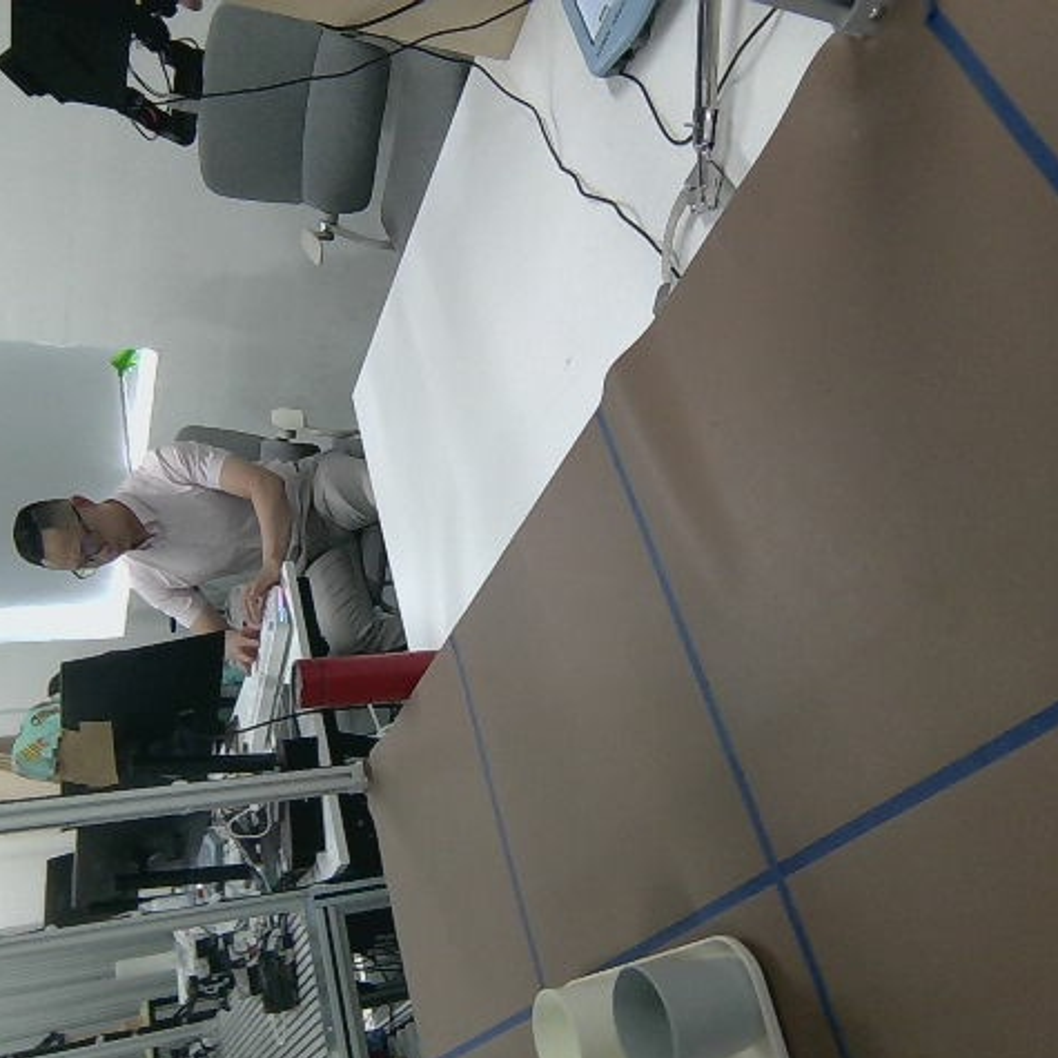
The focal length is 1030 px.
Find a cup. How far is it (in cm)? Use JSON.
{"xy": [689, 1003], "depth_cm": 65.5}
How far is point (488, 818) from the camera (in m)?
1.09
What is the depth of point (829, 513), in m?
0.63
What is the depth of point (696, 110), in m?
0.88
